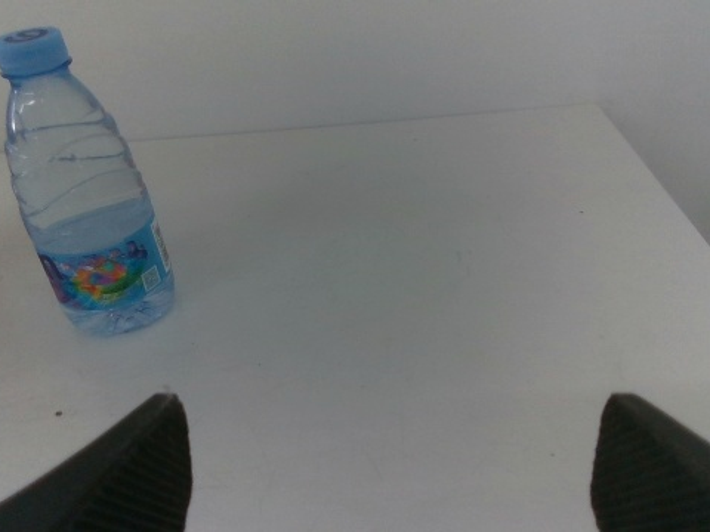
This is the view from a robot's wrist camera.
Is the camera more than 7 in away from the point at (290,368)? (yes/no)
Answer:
yes
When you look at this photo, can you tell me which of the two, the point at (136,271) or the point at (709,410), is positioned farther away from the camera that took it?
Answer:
the point at (136,271)
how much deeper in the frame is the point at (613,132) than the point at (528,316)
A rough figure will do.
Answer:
8 in
